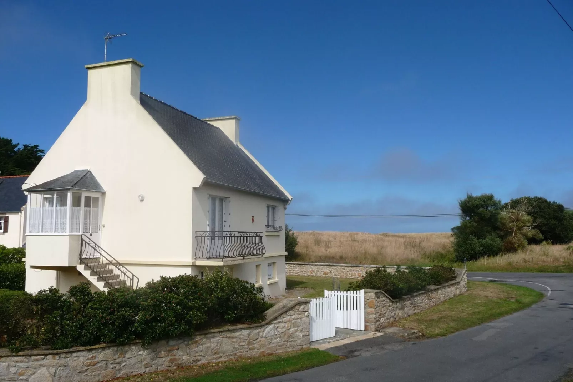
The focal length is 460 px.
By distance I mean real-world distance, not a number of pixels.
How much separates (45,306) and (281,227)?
15.2 metres

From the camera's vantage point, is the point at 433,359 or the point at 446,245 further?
the point at 446,245

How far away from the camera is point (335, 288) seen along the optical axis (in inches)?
659

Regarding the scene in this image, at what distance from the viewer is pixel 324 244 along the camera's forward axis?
44062 millimetres

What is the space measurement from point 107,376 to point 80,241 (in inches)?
304

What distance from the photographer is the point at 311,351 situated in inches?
475

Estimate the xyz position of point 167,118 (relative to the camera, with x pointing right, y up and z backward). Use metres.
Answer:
(-4.83, 2.93, -18.69)

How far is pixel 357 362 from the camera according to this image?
36.6 ft

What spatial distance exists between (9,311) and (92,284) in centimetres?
795

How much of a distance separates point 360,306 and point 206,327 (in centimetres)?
601

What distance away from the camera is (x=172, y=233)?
52.7 ft

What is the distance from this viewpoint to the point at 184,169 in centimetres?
1609

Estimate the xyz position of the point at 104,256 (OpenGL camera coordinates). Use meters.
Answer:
(-6.36, -2.29, -16.05)

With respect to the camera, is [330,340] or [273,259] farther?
[273,259]

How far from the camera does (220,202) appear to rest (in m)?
18.2

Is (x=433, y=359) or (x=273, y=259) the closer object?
(x=433, y=359)

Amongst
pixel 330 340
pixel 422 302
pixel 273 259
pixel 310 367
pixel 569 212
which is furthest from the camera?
pixel 569 212

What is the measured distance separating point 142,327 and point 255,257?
9.74 meters

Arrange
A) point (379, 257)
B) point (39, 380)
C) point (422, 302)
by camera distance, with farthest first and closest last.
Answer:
point (379, 257) → point (422, 302) → point (39, 380)

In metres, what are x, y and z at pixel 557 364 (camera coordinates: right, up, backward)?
(6.48, -4.15, -11.00)

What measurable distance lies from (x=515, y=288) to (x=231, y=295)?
2014 cm

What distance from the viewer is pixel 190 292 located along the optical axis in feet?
34.8

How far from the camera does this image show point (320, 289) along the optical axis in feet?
83.6
